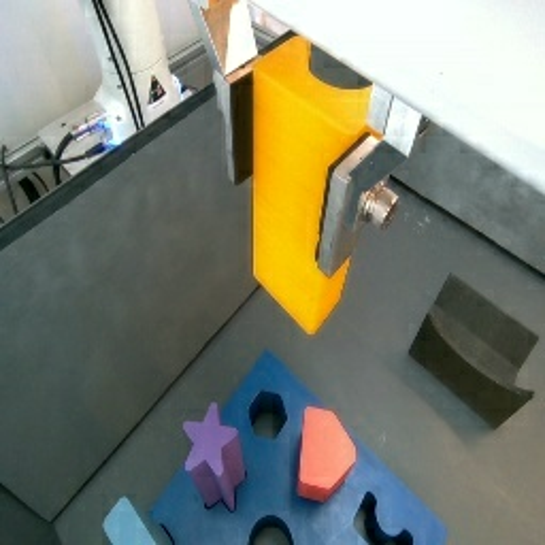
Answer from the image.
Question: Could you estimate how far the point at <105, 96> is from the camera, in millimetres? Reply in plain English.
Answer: In this image, the depth of the point at <105, 96> is roughly 592 mm.

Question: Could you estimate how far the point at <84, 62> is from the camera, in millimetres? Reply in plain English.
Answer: In this image, the depth of the point at <84, 62> is roughly 780 mm.

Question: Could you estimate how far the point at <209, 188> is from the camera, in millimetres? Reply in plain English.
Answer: In this image, the depth of the point at <209, 188> is roughly 463 mm.

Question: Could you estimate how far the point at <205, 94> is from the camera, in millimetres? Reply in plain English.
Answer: In this image, the depth of the point at <205, 94> is roughly 488 mm.

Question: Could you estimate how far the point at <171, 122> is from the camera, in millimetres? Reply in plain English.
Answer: In this image, the depth of the point at <171, 122> is roughly 475 mm.

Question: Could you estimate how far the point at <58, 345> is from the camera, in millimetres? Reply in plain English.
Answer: In this image, the depth of the point at <58, 345> is roughly 364 mm.

